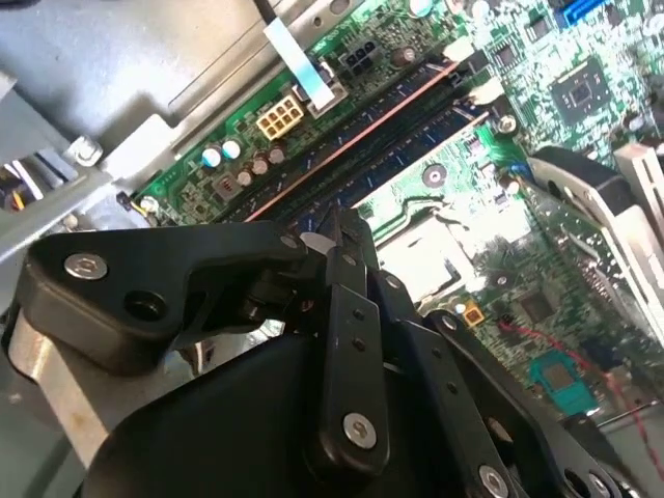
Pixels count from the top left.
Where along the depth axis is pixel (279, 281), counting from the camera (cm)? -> 10.7 cm from the camera.
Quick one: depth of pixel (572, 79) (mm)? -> That's 179 mm.
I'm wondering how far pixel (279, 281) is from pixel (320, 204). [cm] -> It comes to 8.8 cm.
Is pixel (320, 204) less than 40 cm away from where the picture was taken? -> Yes.
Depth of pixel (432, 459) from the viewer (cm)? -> It's 7.1 cm away.
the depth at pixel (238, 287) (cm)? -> Close to 10.4 cm.
